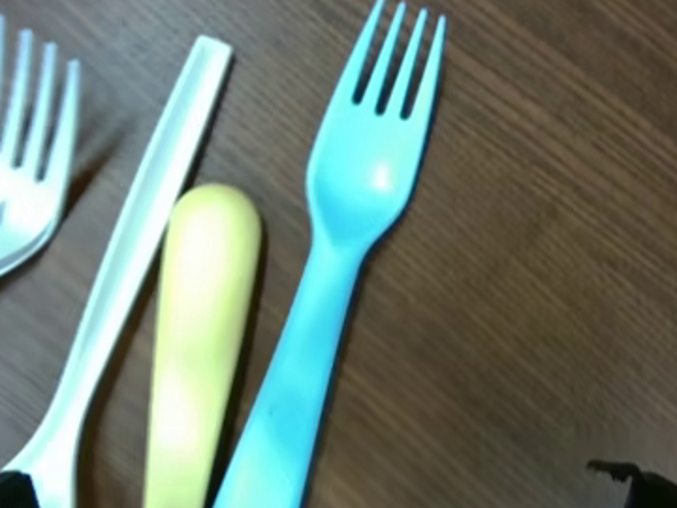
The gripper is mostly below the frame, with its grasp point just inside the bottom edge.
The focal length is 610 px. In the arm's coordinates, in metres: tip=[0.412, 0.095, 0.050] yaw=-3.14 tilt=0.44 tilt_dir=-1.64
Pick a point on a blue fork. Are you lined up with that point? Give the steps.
Blue fork: pixel (316, 303)
Where the gripper would land: (322, 423)
Gap right in the image ≈ -0.001 m
Gap up in the image ≈ 0.029 m
Image right, in the arm's axes = (cos(yaw), sin(yaw)) = (cos(-3.14), sin(-3.14)) = (-1.000, -0.002)
Image up, in the arm's axes = (-sin(yaw), cos(yaw)) = (0.002, -1.000)
Move = gap right · image right + gap up · image up = -0.001 · (-1.000, -0.002) + 0.029 · (0.002, -1.000) = (0.001, -0.029) m
Target = tip + move = (0.412, 0.095) + (0.001, -0.029) = (0.413, 0.066) m
Length of the move = √(0.001² + (-0.029)²) = 0.029 m
Lined up (within 0.02 m)? 0.029 ≥ 0.02, so no
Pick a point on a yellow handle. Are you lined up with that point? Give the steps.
Yellow handle: pixel (192, 379)
Where the gripper would land: (322, 423)
Gap right in the image ≈ -0.031 m
Gap up in the image ≈ 0.011 m
Image right, in the arm's axes = (cos(yaw), sin(yaw)) = (cos(-3.14), sin(-3.14)) = (-1.000, -0.002)
Image up, in the arm's axes = (-sin(yaw), cos(yaw)) = (0.002, -1.000)
Move = gap right · image right + gap up · image up = -0.031 · (-1.000, -0.002) + 0.011 · (0.002, -1.000) = (0.031, -0.011) m
Target = tip + move = (0.412, 0.095) + (0.031, -0.011) = (0.443, 0.084) m
Length of the move = √(0.031² + (-0.011)²) = 0.033 m
Lined up (within 0.02 m)? 0.033 ≥ 0.02, so no
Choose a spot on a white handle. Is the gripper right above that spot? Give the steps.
White handle: pixel (138, 268)
Where the gripper would land: (322, 423)
Gap right in the image ≈ -0.045 m
Gap up in the image ≈ 0.037 m
Image right, in the arm's axes = (cos(yaw), sin(yaw)) = (cos(-3.14), sin(-3.14)) = (-1.000, -0.002)
Image up, in the arm's axes = (-sin(yaw), cos(yaw)) = (0.002, -1.000)
Move = gap right · image right + gap up · image up = -0.045 · (-1.000, -0.002) + 0.037 · (0.002, -1.000) = (0.045, -0.037) m
Target = tip + move = (0.412, 0.095) + (0.045, -0.037) = (0.457, 0.058) m
Length of the move = √(0.045² + (-0.037)²) = 0.058 m
Lined up (within 0.02 m)? 0.058 ≥ 0.02, so no
